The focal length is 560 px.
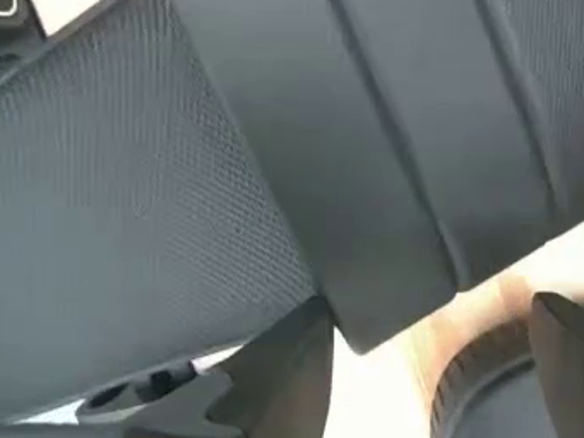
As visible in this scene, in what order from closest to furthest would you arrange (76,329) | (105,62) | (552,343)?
(552,343)
(105,62)
(76,329)

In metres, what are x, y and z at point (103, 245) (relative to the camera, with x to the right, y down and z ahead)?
(-0.046, 0.007, 0.146)

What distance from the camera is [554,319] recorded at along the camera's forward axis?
3.46 inches

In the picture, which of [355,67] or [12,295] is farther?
[12,295]

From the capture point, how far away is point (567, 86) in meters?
0.10

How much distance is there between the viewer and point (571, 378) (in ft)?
0.27

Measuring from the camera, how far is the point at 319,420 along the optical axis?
90mm

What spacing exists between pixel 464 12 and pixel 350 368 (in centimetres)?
11.4

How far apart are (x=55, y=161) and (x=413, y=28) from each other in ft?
0.29

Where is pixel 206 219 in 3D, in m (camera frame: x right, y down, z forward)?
(-0.020, 0.000, 0.138)

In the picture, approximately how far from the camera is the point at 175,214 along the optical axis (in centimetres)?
13.9

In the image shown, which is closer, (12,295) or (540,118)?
(540,118)

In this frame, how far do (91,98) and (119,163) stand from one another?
0.051ft

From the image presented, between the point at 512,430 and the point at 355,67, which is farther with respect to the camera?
the point at 512,430

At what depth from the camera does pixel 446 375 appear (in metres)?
0.15

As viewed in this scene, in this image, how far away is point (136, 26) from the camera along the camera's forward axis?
0.13 metres

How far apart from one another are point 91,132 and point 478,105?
88mm

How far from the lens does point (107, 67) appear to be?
13.3 cm

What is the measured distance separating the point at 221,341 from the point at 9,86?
78 mm

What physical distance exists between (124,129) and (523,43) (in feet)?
0.29

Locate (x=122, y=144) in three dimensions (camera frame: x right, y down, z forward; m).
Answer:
(-0.038, -0.017, 0.136)

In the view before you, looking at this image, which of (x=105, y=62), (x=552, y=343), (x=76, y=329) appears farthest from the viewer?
(x=76, y=329)

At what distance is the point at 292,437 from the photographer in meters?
0.07
